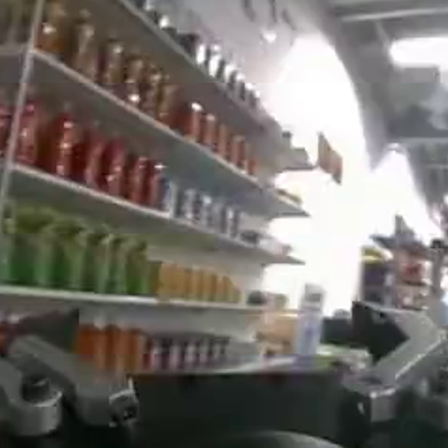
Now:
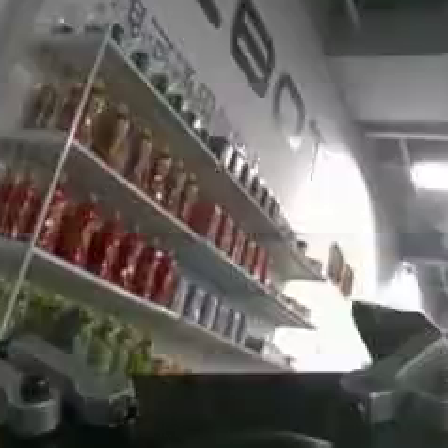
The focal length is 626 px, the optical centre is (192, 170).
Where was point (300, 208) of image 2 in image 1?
[281, 99]
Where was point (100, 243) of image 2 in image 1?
[81, 154]
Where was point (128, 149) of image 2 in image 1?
[95, 55]
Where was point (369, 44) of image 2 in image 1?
out of view
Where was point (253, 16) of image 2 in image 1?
out of view
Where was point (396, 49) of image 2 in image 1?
out of view
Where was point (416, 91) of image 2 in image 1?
out of view
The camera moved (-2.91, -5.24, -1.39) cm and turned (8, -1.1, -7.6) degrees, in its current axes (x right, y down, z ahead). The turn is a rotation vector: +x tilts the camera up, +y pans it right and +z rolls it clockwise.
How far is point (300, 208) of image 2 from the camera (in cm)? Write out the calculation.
In image 1: (281, 99)
Lens distortion: small
Without the rotation = (281, 99) rotated by (-8, 1.1, 7.6) degrees = (296, 200)
Parallax in y = 200 − 208 = -8 px, too small to triangulate
Estimated depth ≈ 451.9 cm
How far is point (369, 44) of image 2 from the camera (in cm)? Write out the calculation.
In image 1: out of view, so can't triangulate
Estimated depth ≈ 477.5 cm
